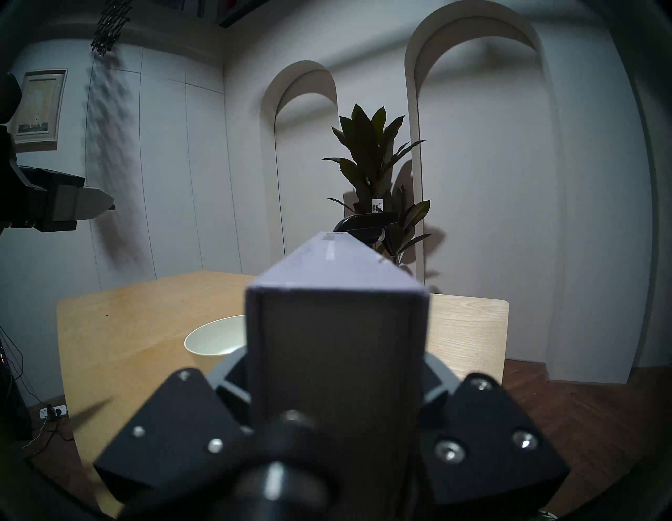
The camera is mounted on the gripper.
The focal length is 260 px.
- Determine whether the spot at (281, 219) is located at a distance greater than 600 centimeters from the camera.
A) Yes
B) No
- B)
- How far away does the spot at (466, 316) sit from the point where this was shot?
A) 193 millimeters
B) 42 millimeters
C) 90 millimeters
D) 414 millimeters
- D)
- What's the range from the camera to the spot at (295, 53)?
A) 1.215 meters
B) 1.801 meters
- B)
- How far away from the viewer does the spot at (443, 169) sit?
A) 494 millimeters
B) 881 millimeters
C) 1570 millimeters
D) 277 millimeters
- C)
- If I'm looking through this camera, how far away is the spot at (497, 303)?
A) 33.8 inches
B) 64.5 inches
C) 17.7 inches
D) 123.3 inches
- C)
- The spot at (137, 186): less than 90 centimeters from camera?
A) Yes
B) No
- B)
